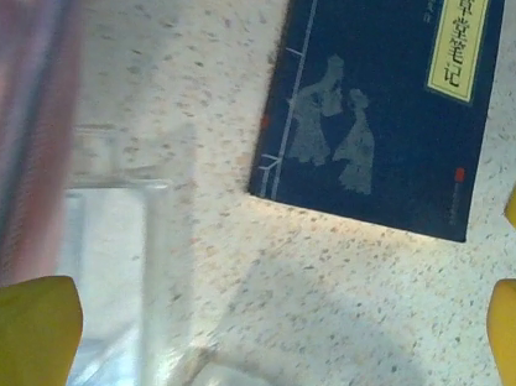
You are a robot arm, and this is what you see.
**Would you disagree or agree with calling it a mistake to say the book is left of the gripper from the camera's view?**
Agree.

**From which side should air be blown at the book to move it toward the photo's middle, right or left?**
Right.

